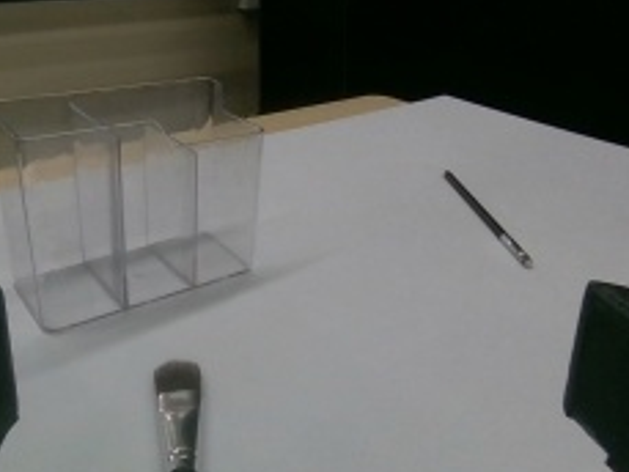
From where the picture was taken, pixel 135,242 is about 28.6 cm away.
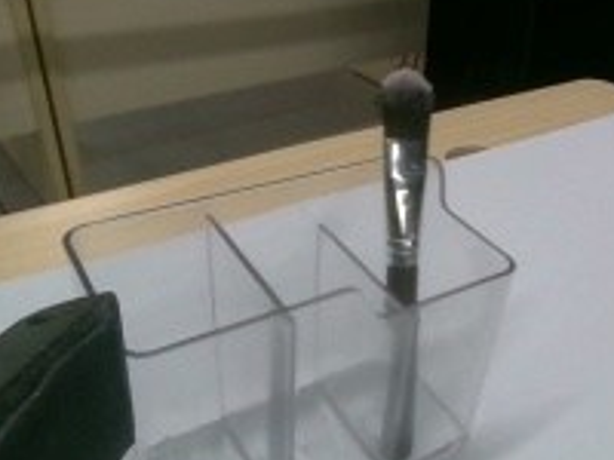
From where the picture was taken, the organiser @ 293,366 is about 18.1 cm away.
